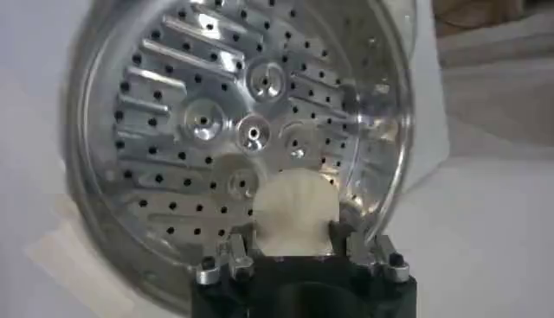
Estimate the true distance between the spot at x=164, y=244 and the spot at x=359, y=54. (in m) 0.271
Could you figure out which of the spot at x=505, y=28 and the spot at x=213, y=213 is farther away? spot at x=505, y=28
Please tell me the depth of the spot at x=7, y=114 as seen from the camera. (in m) 0.295
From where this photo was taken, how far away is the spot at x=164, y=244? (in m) 0.251
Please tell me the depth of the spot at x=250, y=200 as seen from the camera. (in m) 0.288
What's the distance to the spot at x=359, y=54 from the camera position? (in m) 0.299
